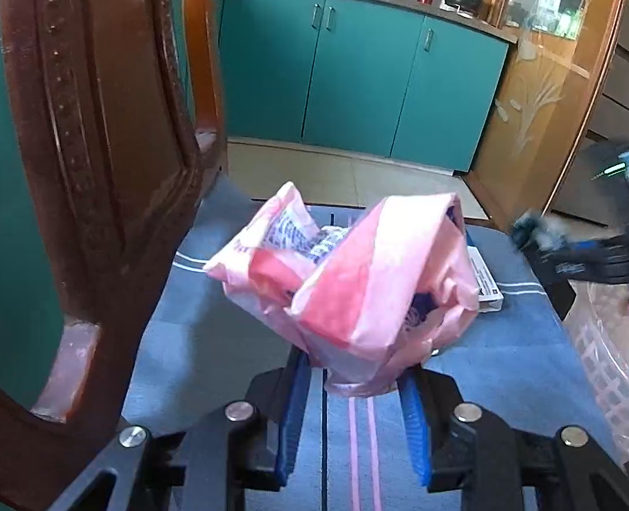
Query: How far into the scene is the spot at pixel (415, 64), counting from the camera? No need to be exact.
Result: Around 1.34 m
Query: Please report the distance between the lens and the spot at pixel (377, 355). No need to be exact.
Result: Around 0.08 m
Query: From the spot at pixel (75, 150), how far is the spot at pixel (422, 86)? No need to be exact.
Result: Around 1.55 m
Query: Camera-to-spot at pixel (75, 150) range? No need to be exact.
Result: Around 0.14 m
Query: which one closer to camera, the spot at pixel (422, 86) or the spot at pixel (116, 37)?
Result: The spot at pixel (116, 37)
Query: Estimate the real-world distance between the spot at pixel (116, 37) and the spot at pixel (377, 355). No need to be exact.
Result: Around 0.22 m
Query: Pick the nearer of the spot at pixel (355, 309) and the spot at pixel (599, 426).
Result: The spot at pixel (355, 309)
